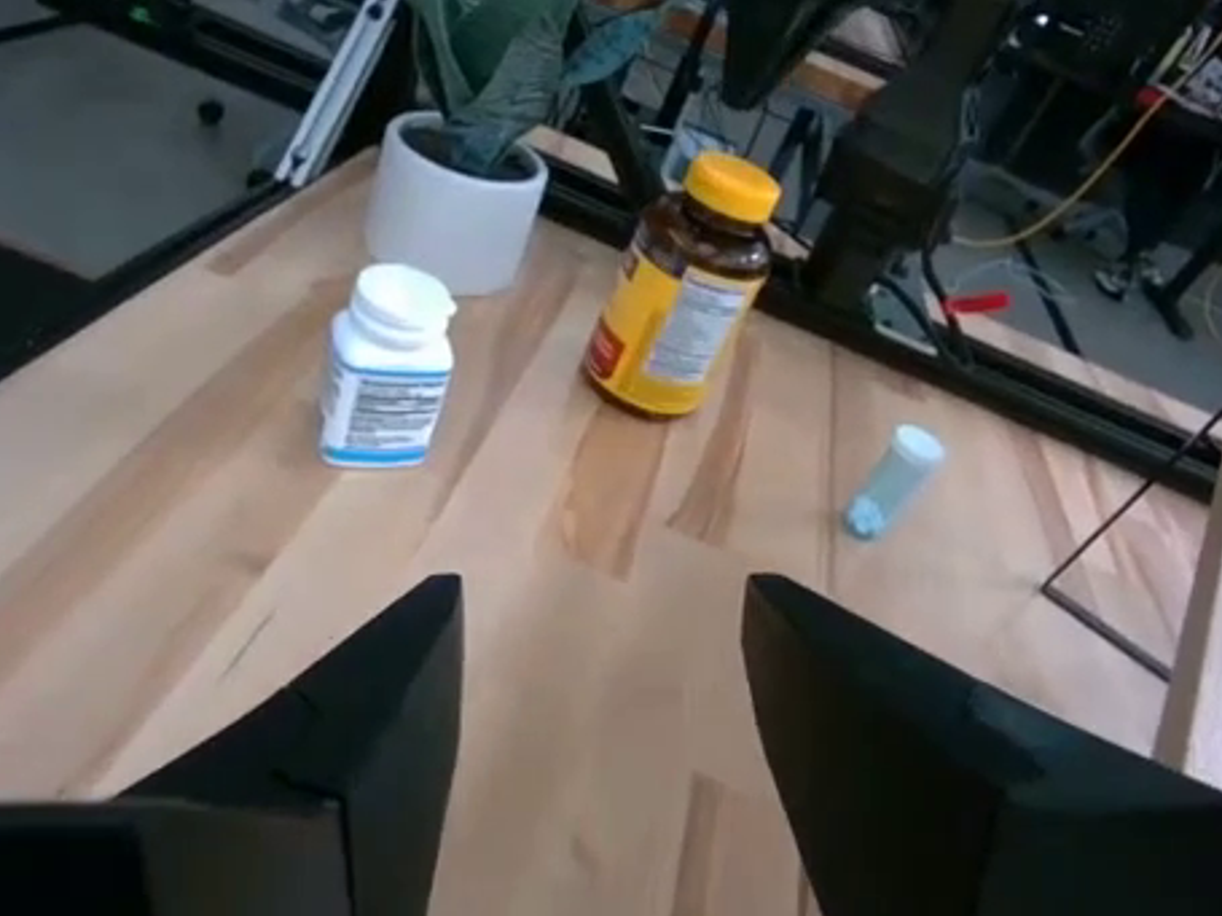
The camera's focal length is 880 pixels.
Looking at the picture, what's the actual width of the white bottle at (390, 347)? [centimetres] No need to be exact. Answer in a sentence.
Answer:
Measured across, the white bottle at (390, 347) comes to 5 cm.
Roughly how long would you say the white bottle at (390, 347) is? [centimetres] No need to be exact. Answer in a sentence.
Answer:
The maximum extent of the white bottle at (390, 347) is roughly 9 cm.
How far away from the viewer does the white cap at (401, 294) sit? [centimetres] No need to be exact. Answer in a sentence.
Answer:
Looking through the camera, the white cap at (401, 294) is about 36 cm away.
